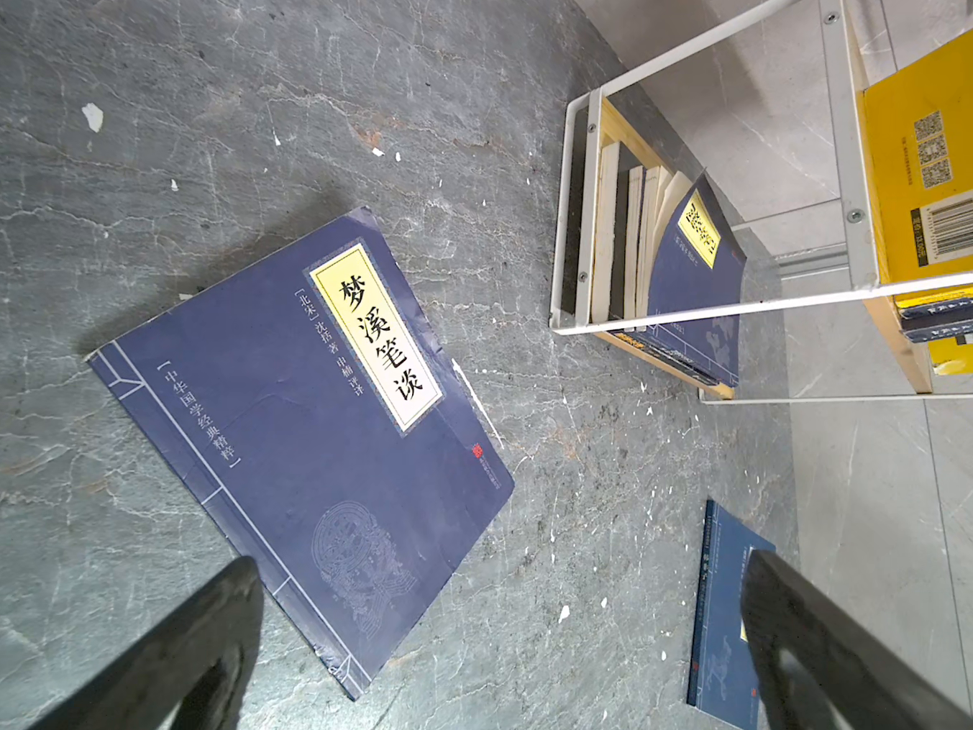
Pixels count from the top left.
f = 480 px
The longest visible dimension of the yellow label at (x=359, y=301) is 4 inches.
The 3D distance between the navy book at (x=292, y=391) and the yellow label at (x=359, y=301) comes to 2 inches.
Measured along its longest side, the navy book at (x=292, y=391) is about 7 inches.
